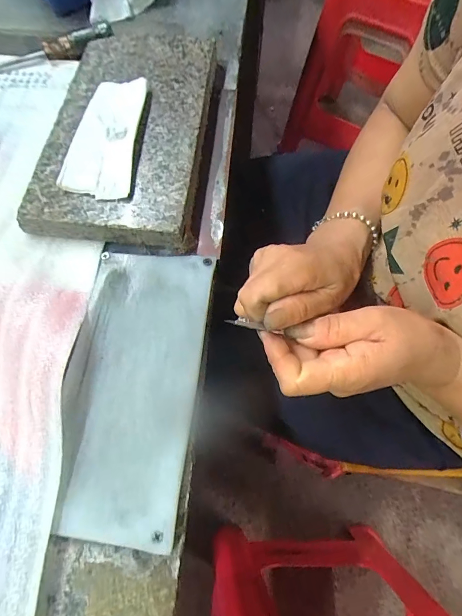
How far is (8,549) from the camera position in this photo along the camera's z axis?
20.4 cm

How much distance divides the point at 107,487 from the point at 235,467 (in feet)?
2.181

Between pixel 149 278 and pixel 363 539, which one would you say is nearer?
pixel 149 278

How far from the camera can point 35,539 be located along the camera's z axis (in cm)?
20.3

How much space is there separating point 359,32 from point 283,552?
1216 millimetres

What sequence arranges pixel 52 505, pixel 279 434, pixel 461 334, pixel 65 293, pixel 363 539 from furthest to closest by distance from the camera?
1. pixel 279 434
2. pixel 363 539
3. pixel 65 293
4. pixel 461 334
5. pixel 52 505

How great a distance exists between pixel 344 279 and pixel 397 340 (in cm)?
6.0

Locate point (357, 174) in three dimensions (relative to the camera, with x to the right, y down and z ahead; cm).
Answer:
(12.5, -13.2, 33.8)

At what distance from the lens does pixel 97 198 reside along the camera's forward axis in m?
0.279

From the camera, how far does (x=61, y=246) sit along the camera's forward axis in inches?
11.39

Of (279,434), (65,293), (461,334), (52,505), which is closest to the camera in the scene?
(52,505)

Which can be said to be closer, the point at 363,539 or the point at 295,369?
the point at 295,369

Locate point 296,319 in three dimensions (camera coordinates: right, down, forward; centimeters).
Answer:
(4.4, 0.8, 23.1)

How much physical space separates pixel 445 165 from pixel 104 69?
0.337 meters

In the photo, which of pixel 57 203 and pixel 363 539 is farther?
pixel 363 539

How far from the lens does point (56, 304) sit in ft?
0.833

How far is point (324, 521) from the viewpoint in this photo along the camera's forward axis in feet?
2.621

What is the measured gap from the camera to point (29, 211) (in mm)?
276

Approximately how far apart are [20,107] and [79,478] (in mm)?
379

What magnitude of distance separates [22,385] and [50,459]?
5.2 cm

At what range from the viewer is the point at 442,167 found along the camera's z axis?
228 millimetres

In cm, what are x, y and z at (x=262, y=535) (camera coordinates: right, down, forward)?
(7.1, 51.2, 76.9)

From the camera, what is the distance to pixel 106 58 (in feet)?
1.176
